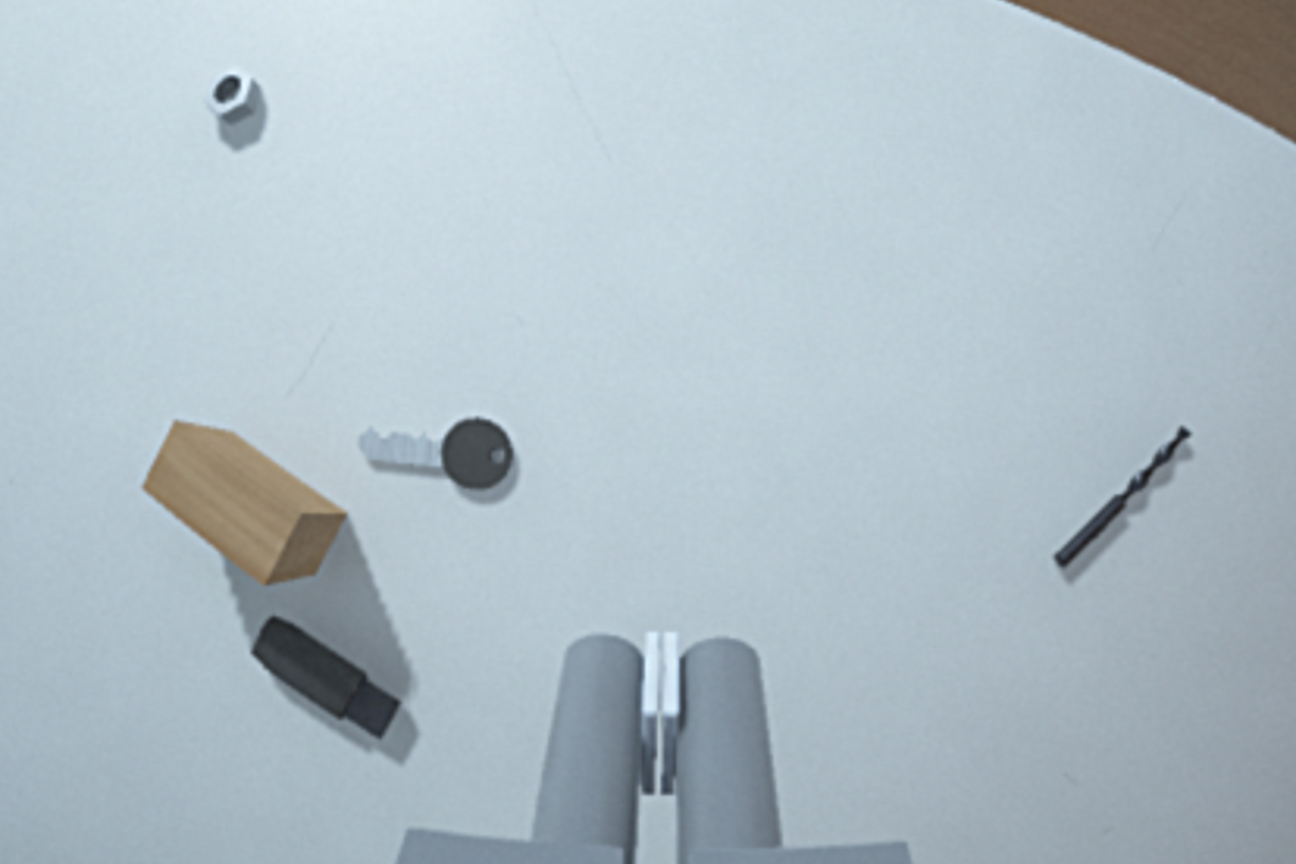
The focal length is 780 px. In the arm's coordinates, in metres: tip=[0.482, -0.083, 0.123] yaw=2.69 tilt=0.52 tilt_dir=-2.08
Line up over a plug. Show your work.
Plug: pixel (324, 677)
Where the gripper would land: (653, 600)
Offset right in the picture ≈ -0.087 m
Offset up in the picture ≈ -0.027 m
Picture right, in the arm's axes = (cos(yaw), sin(yaw)) = (cos(2.69), sin(2.69)) = (-0.900, 0.436)
Picture up, in the arm's axes = (-sin(yaw), cos(yaw)) = (-0.436, -0.900)
Move = offset right × picture right + offset up × picture up = -0.087 × (-0.900, 0.436) + (-0.027) × (-0.436, -0.900) = (0.090, -0.014) m
Goal = tip + move = (0.482, -0.083) + (0.090, -0.014) = (0.572, -0.097) m
Distance to move = √(0.090² + (-0.014)²) = 0.091 m
Lined up already (within 0.02 m)? 0.091 ≥ 0.02, so no
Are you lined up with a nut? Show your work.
Nut: pixel (226, 89)
Where the gripper would land: (653, 600)
Offset right in the picture ≈ -0.144 m
Offset up in the picture ≈ 0.149 m
Picture right, in the arm's axes = (cos(yaw), sin(yaw)) = (cos(2.69), sin(2.69)) = (-0.900, 0.436)
Picture up, in the arm's axes = (-sin(yaw), cos(yaw)) = (-0.436, -0.900)
Move = offset right × picture right + offset up × picture up = -0.144 × (-0.900, 0.436) + 0.149 × (-0.436, -0.900) = (0.065, -0.197) m
Goal = tip + move = (0.482, -0.083) + (0.065, -0.197) = (0.547, -0.280) m
Distance to move = √(0.065² + (-0.197)²) = 0.207 m
Lined up (within 0.02 m)? 0.207 ≥ 0.02, so no
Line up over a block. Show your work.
Block: pixel (242, 502)
Where the gripper would land: (653, 600)
Offset right in the picture ≈ -0.100 m
Offset up in the picture ≈ 0.020 m
Picture right, in the arm's axes = (cos(yaw), sin(yaw)) = (cos(2.69), sin(2.69)) = (-0.900, 0.436)
Picture up, in the arm's axes = (-sin(yaw), cos(yaw)) = (-0.436, -0.900)
Move = offset right × picture right + offset up × picture up = -0.100 × (-0.900, 0.436) + 0.020 × (-0.436, -0.900) = (0.081, -0.062) m
Goal = tip + move = (0.482, -0.083) + (0.081, -0.062) = (0.563, -0.145) m
Distance to move = √(0.081² + (-0.062)²) = 0.102 m
Lined up already (within 0.02 m)? 0.102 ≥ 0.02, so no
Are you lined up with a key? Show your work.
Key: pixel (449, 452)
Where the gripper would land: (653, 600)
Offset right in the picture ≈ -0.055 m
Offset up in the picture ≈ 0.037 m
Picture right, in the arm's axes = (cos(yaw), sin(yaw)) = (cos(2.69), sin(2.69)) = (-0.900, 0.436)
Picture up, in the arm's axes = (-sin(yaw), cos(yaw)) = (-0.436, -0.900)
Move = offset right × picture right + offset up × picture up = -0.055 × (-0.900, 0.436) + 0.037 × (-0.436, -0.900) = (0.033, -0.057) m
Goal = tip + move = (0.482, -0.083) + (0.033, -0.057) = (0.515, -0.140) m
Distance to move = √(0.033² + (-0.057)²) = 0.066 m
Lined up (within 0.02 m)? 0.066 ≥ 0.02, so no
